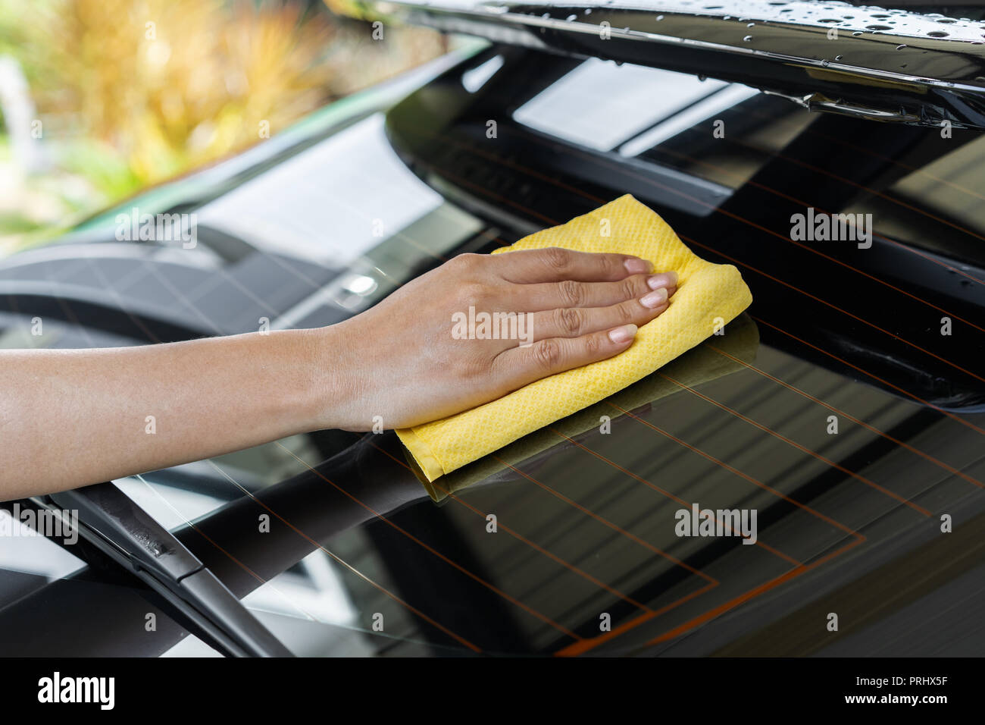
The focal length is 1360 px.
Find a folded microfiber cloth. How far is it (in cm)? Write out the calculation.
Location: (598, 378)
Edges: (426, 475), (692, 253)
Size in the image = sqrt((692 - 426)**2 + (475 - 253)**2) = 346 px
True size ~ 17.4 cm
Distance = focal length * true size / size in the image = 1360 * 17.4 / 346 = 68.4 cm
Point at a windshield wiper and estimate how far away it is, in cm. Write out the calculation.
Location: (166, 568)
Edges: (65, 491), (292, 655)
Size in the image = sqrt((292 - 65)**2 + (655 - 491)**2) = 280 px
True size ~ 12.7 cm
Distance = focal length * true size / size in the image = 1360 * 12.7 / 280 = 61.7 cm
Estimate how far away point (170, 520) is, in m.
0.65
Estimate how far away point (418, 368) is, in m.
0.69
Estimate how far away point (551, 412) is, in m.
0.67
